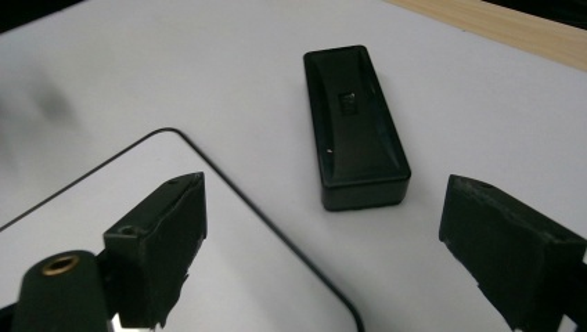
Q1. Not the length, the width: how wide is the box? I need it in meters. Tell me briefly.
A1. It measures about 0.047 m.

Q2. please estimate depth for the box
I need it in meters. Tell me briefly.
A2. It's 0.182 m away.

